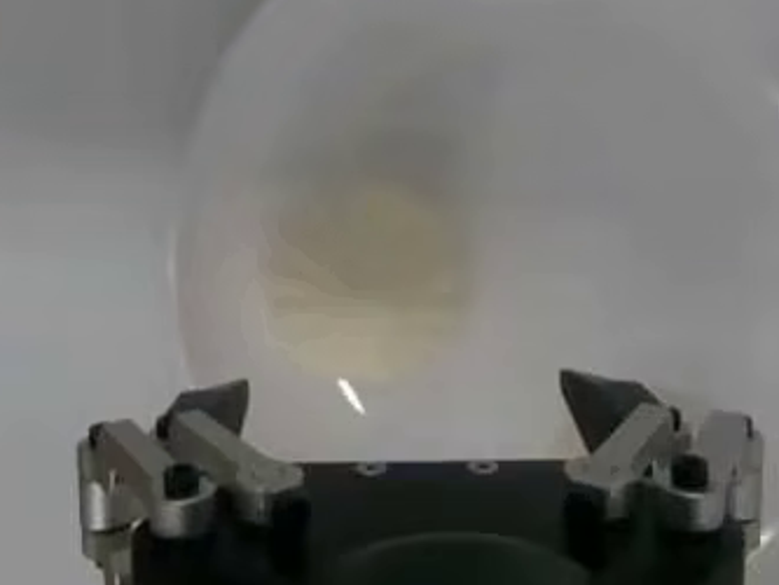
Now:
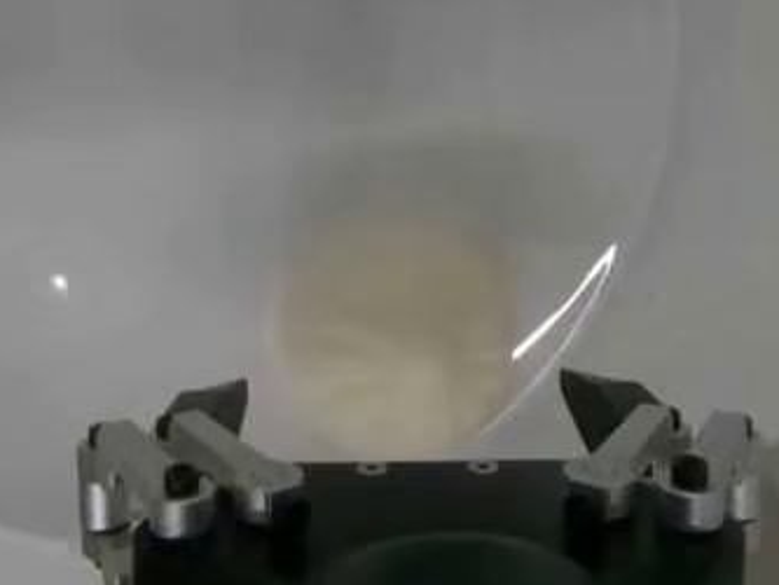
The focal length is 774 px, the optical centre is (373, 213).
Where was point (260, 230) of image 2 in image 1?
[552, 392]
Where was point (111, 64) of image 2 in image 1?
[477, 255]
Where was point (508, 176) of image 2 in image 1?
[752, 386]
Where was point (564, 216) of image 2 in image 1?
out of view
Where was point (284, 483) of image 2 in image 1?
on the gripper
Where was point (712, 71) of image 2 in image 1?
out of view
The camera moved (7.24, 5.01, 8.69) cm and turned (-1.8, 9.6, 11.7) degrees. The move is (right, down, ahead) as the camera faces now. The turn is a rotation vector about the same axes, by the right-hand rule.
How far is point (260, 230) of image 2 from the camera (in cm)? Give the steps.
Same point in image 1: (552, 392)
Lens distortion: small
Corrected for the turn = (552, 392) rotated by (1.8, -9.6, -11.7) degrees = (448, 337)
Disparity in x = 448 - 260 = 188 px
Pixels from centre = 448 - 373 = 75 px
Depth = (focal length × move right - pixels from centre × move ahead) / disparity = (774 × 7.24 - 75 × 8.69) / 188 = (5603.76 - 651.75) / 188 = 4952.01 / 188 = 26.3 cm
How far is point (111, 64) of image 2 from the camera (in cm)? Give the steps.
Same point in image 1: (477, 255)
Lens distortion: small
Corrected for the turn = (477, 255) rotated by (1.8, -9.6, -11.7) degrees = (351, 222)
Disparity in x = 351 - 111 = 240 px
Pixels from centre = 351 - 373 = -22 px
Depth = (focal length × move right - pixels from centre × move ahead) / disparity = (774 × 7.24 - (-22) × 8.69) / 240 = (5603.76 - (-191.18)) / 240 = 5794.94 / 240 = 24.1 cm
